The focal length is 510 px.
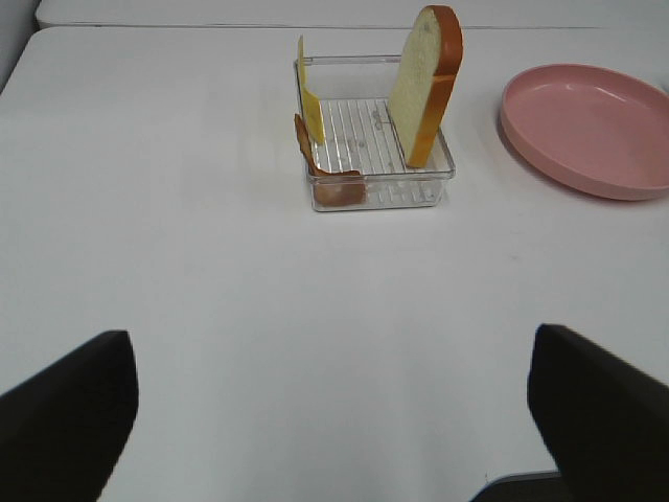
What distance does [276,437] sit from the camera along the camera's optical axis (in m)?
0.35

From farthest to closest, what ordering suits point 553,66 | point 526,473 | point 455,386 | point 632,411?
point 553,66 → point 455,386 → point 526,473 → point 632,411

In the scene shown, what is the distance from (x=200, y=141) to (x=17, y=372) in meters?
0.27

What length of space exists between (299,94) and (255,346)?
0.863 feet

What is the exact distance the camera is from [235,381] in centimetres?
37.1

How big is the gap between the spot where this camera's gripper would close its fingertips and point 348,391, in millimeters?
264

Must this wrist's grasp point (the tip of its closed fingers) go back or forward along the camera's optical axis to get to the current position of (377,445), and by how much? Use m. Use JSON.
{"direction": "forward", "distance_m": 0.227}

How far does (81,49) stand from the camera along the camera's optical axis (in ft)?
2.06

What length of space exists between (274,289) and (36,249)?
0.666 feet

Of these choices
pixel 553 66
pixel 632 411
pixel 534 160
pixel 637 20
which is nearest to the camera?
pixel 632 411

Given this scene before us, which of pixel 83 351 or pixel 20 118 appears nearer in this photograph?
pixel 83 351

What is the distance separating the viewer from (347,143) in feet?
1.80

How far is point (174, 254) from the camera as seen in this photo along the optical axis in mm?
440

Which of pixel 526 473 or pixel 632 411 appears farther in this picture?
pixel 526 473

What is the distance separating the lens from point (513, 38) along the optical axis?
0.71 m

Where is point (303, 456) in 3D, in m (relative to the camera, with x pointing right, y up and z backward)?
(-0.019, -0.150, -0.340)

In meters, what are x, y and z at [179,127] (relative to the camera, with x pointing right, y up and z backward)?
(-0.162, 0.107, -0.548)

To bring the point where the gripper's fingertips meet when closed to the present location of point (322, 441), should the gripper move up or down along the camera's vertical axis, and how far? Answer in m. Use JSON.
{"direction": "down", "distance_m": 0.111}

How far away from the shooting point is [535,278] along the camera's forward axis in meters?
0.45

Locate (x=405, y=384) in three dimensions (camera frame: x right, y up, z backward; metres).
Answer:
(0.053, -0.113, -0.376)

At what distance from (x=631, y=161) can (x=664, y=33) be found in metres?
0.33

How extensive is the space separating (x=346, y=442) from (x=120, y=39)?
21.90 inches

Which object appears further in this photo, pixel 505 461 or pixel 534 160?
pixel 534 160

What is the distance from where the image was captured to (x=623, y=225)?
49.4 cm

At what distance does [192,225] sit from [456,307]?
24.0cm

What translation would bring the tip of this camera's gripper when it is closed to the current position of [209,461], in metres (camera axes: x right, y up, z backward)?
(-0.079, -0.119, -0.214)

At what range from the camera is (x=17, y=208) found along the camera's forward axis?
46.3 cm
